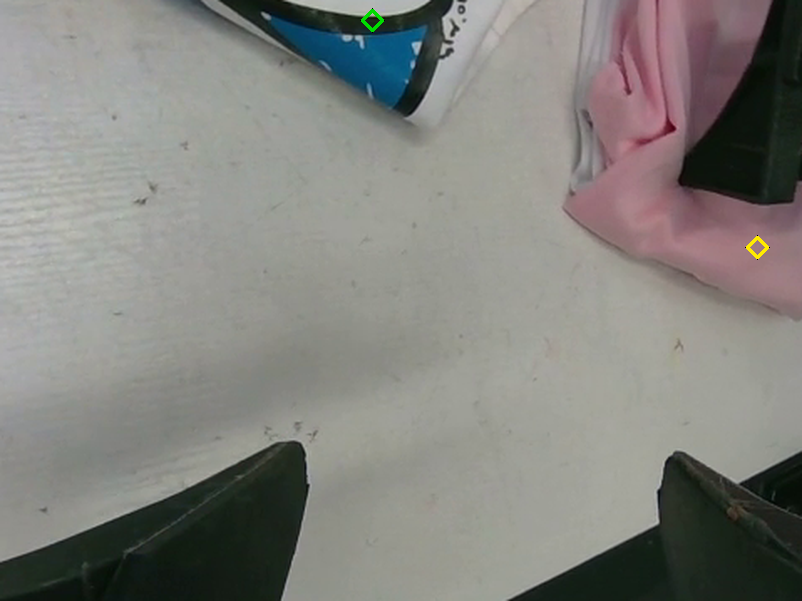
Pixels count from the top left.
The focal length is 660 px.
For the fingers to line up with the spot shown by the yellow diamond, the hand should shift 15.0cm right.
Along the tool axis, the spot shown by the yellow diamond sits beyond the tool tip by 22.6cm.
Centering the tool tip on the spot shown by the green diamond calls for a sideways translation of 4.6cm left.
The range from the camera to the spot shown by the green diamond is 24.2cm.
